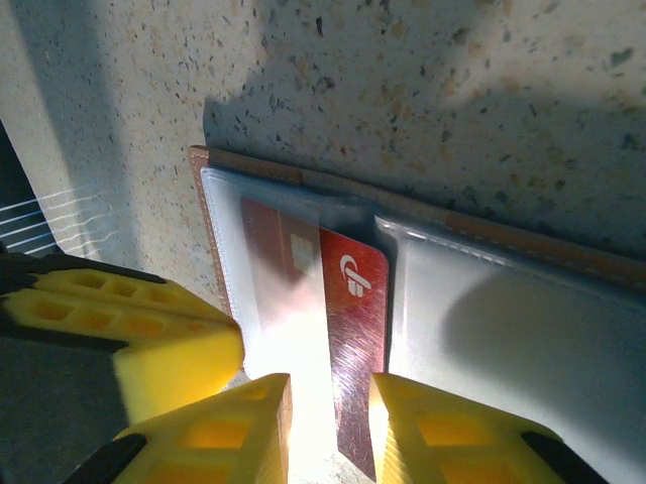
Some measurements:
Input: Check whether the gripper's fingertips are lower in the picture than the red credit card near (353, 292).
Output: Yes.
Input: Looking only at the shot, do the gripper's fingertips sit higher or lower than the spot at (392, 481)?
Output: Higher.
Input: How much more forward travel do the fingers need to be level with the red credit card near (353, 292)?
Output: 17 millimetres.
